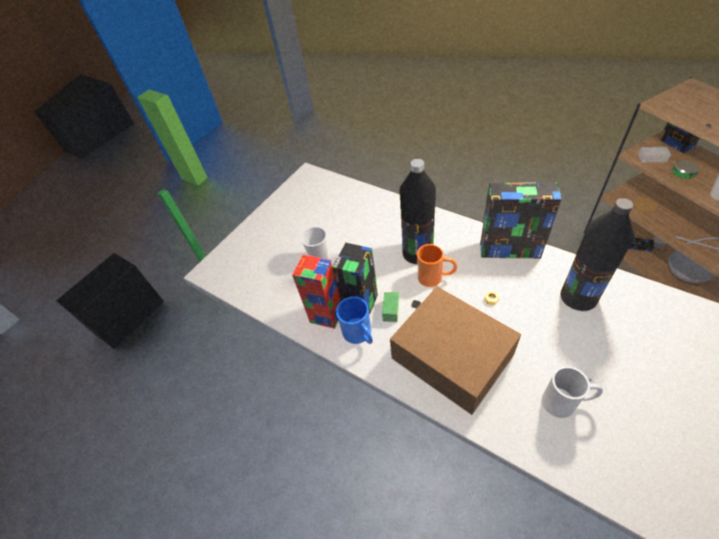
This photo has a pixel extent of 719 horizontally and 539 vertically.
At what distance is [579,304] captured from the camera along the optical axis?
1037 millimetres

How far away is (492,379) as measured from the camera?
901 mm

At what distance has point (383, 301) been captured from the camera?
42.84 inches

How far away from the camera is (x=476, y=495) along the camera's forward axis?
1.60 meters

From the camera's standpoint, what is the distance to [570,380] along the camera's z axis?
2.936 ft

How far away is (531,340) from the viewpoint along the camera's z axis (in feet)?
3.34

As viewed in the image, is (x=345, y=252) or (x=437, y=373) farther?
(x=345, y=252)

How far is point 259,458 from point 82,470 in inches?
29.77

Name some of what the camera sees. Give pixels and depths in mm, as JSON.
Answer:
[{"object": "bottle", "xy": [417, 211], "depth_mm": 1041}, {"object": "box", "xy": [390, 306], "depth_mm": 1076}, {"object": "mug", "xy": [354, 313], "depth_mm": 1089}]

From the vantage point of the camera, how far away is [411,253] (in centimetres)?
117.0

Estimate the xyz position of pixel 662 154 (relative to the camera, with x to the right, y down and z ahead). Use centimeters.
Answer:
(128.8, -49.0, 184.2)

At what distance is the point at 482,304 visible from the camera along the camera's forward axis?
1095 mm

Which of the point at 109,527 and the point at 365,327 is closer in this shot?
the point at 365,327

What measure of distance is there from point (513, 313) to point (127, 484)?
1.67 meters

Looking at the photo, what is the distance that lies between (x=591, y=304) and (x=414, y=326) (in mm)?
435

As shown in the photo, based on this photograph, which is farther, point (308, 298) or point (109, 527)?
point (109, 527)

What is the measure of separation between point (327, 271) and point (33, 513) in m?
1.73

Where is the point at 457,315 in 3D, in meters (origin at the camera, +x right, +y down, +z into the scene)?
(0.220, 0.104, 0.972)
